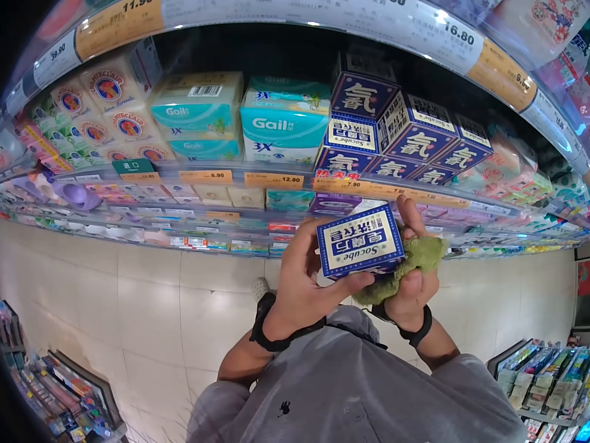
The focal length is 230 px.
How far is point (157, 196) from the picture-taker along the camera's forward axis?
48.4 cm

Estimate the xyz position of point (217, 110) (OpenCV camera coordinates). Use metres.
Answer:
(-0.084, -0.114, 0.206)

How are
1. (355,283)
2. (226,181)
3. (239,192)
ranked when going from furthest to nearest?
(239,192) → (226,181) → (355,283)

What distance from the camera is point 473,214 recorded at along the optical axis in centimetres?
49.8

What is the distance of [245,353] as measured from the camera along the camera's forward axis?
289 millimetres

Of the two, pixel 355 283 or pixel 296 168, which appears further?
pixel 296 168

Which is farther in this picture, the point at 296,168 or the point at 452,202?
the point at 452,202

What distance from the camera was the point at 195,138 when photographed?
25.0 cm

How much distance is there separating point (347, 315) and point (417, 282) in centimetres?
36.1

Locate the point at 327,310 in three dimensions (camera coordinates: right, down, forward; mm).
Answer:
(31, 91, 219)

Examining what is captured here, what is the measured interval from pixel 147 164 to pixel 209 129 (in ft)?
0.502

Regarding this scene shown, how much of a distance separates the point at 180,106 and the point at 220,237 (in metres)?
0.902

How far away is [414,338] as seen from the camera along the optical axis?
26.0cm

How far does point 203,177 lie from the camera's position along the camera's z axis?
1.083 feet

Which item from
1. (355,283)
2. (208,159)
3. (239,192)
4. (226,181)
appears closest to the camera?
(355,283)

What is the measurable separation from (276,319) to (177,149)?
0.257 metres

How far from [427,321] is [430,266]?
163 millimetres

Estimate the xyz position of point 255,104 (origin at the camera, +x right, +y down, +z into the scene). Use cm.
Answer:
(-4.5, -12.5, 22.0)

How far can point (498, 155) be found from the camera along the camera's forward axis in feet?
0.759

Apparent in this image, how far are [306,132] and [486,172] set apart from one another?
0.319 m

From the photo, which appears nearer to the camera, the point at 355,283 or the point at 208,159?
the point at 355,283

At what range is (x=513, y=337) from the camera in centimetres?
137.3

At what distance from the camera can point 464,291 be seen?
1710 millimetres
